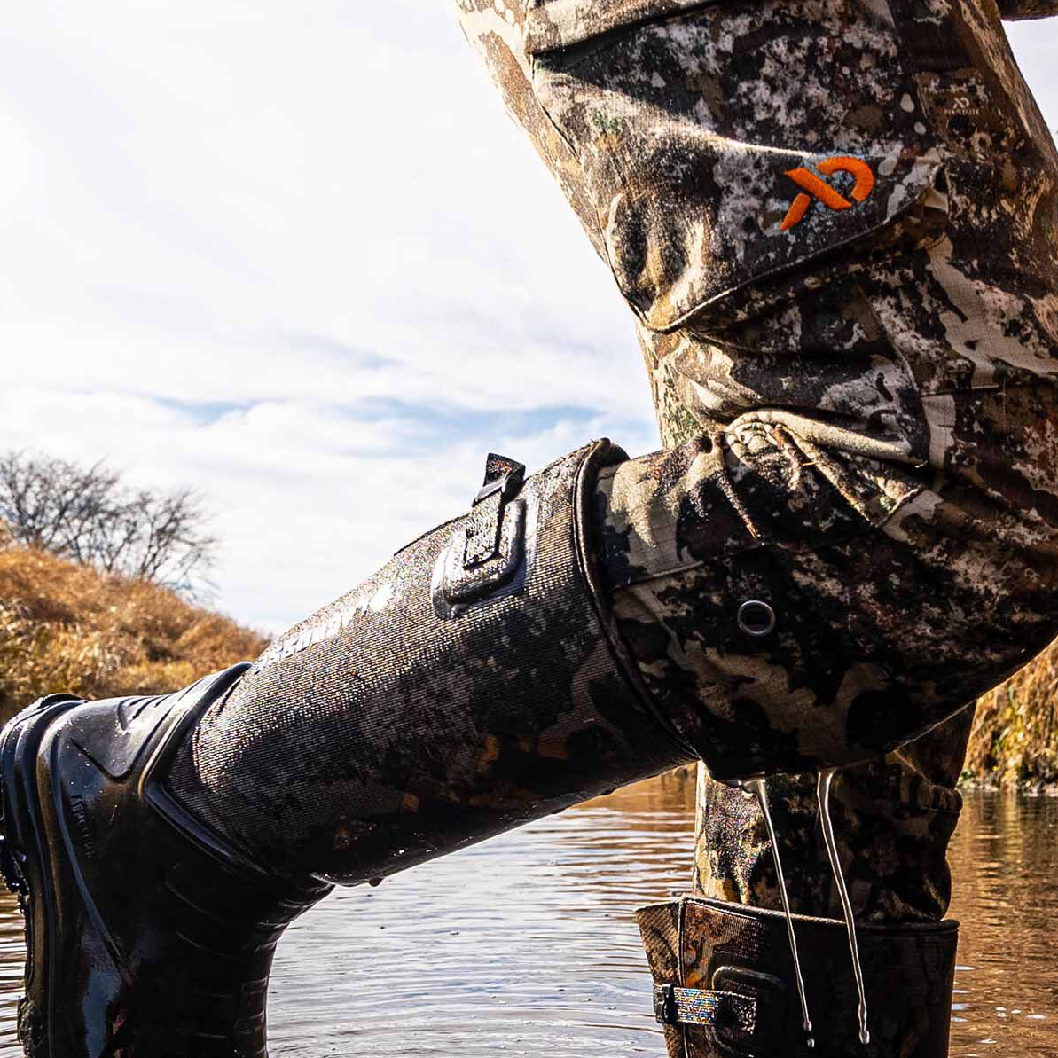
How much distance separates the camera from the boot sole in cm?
Roughly 113.8 cm
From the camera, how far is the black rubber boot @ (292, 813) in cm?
Roughly 106.0 cm
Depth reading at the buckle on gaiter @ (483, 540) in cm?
Roughly 102.1 cm
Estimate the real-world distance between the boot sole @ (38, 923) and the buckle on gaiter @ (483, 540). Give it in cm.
Roughly 34.8 cm
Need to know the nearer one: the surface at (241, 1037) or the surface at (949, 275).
The surface at (949, 275)
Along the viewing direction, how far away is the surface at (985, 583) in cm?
Roughly 102.1 cm
